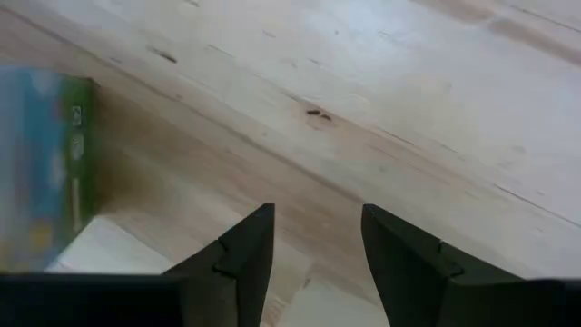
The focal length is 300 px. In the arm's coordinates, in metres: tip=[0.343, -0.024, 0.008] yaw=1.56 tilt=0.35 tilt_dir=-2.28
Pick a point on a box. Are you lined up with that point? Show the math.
Box: pixel (47, 190)
Going straight down, the gripper lands at: (327, 201)
Gap right in the image: about -0.111 m
Gap up in the image: about 0.006 m
Image right, in the arm's axes = (cos(yaw), sin(yaw)) = (cos(1.56), sin(1.56)) = (0.011, 1.000)
Image up, in the arm's axes = (-sin(yaw), cos(yaw)) = (-1.000, 0.011)
Move = gap right * image right + gap up * image up = -0.111 * (0.011, 1.000) + 0.006 * (-1.000, 0.011) = (-0.007, -0.111) m
Goal = tip + move = (0.343, -0.024) + (-0.007, -0.111) = (0.336, -0.135) m
Length of the move = sqrt((-0.007)^2 + (-0.111)^2) = 0.111 m
Lined up (within 0.02 m)? 0.111 >= 0.02, so no
